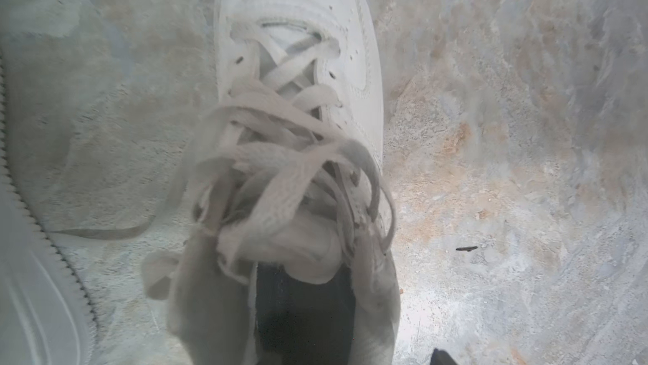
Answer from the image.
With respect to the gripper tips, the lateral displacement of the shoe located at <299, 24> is 0.029 m left.
